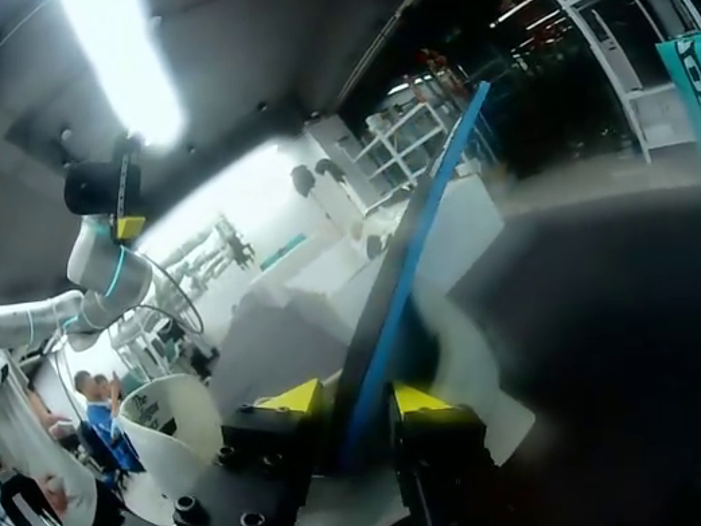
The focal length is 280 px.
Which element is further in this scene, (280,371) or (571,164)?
(571,164)

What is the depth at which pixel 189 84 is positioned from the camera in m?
2.61

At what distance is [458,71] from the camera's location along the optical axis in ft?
9.46

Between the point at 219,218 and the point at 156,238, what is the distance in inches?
135.84

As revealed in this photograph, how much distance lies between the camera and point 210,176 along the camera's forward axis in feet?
14.11

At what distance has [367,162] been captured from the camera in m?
4.97

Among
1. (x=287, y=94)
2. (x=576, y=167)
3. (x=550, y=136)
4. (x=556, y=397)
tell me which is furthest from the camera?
(x=287, y=94)

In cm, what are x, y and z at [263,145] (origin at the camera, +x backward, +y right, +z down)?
(-458.3, -155.5, -208.8)

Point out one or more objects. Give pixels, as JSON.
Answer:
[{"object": "insole", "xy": [408, 276]}]

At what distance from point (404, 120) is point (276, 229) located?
8.542 feet

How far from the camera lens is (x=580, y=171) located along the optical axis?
1986 mm

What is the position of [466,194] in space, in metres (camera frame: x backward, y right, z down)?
(-0.364, 0.160, -0.097)

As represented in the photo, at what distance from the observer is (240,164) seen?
4453 mm

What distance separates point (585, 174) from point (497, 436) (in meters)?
2.90

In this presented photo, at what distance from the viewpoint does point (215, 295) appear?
3819 millimetres

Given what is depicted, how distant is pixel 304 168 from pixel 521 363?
4865 mm

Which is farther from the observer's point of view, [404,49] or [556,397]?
[404,49]

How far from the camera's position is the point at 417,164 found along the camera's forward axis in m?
4.10
